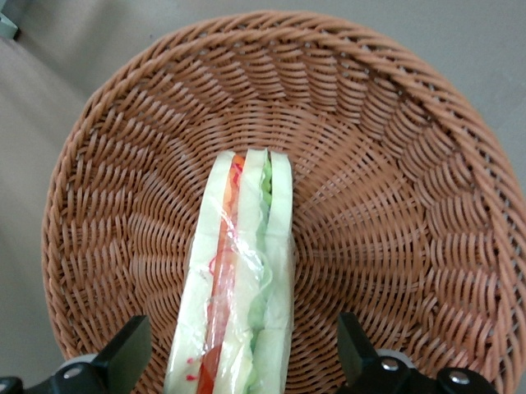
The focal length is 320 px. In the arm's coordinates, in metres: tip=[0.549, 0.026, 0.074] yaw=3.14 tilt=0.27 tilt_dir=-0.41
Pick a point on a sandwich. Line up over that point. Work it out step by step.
Sandwich: pixel (239, 287)
Spot straight below the gripper: (241, 303)
Error right in the picture ≈ 0.004 m
Error up in the picture ≈ 0.014 m
Picture right, in the arm's axes = (cos(yaw), sin(yaw)) = (cos(3.14), sin(3.14)) = (-1.000, 0.002)
Picture up, in the arm's axes = (-sin(yaw), cos(yaw)) = (-0.002, -1.000)
Move = error right × picture right + error up × picture up = 0.004 × (-1.000, 0.002) + 0.014 × (-0.002, -1.000) = (-0.004, -0.014) m
New position = tip + move = (0.549, 0.026) + (-0.004, -0.014) = (0.545, 0.012) m
Distance to move = √((-0.004)² + (-0.014)²) = 0.015 m
Lined up before the move (within 0.02 m)? 0.015 < 0.02, so yes
